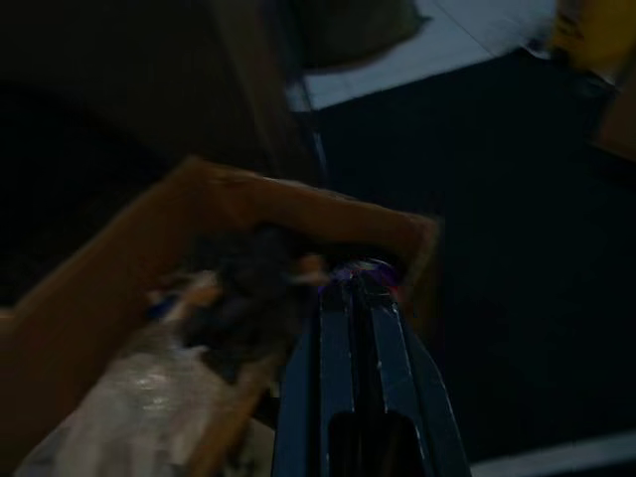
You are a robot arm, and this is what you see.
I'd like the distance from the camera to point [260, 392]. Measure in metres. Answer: Approx. 0.372 m.
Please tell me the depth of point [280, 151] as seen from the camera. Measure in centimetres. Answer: Approx. 62.9 cm.
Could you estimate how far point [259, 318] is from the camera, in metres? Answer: Approx. 0.334 m.
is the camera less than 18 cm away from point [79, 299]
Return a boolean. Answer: False
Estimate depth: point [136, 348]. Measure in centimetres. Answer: Approx. 41.1 cm.
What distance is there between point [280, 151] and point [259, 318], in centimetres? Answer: Approx. 35.6 cm.
